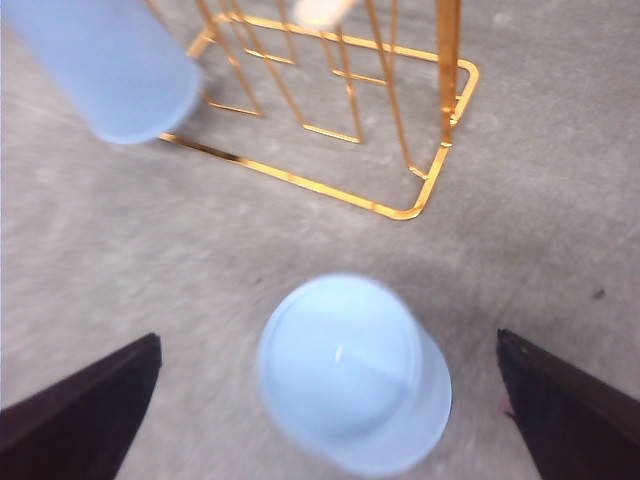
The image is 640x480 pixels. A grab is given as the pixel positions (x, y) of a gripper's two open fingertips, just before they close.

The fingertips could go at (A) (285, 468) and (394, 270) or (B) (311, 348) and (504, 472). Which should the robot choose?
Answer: A

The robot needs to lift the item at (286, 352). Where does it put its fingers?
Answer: [[284, 452], [415, 290]]

